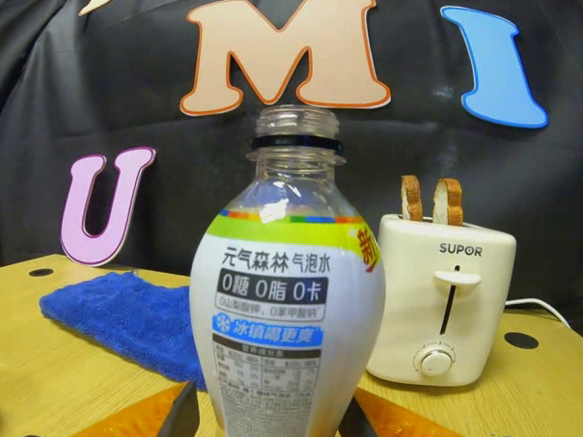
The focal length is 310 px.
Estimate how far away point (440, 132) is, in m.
0.406
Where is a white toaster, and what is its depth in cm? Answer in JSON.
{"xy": [448, 261], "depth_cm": 21.9}
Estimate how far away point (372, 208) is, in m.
0.480
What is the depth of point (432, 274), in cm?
22.7
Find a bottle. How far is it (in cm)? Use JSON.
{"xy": [289, 276], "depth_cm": 7.5}
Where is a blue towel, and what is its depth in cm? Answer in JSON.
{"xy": [125, 312], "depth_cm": 32.5}
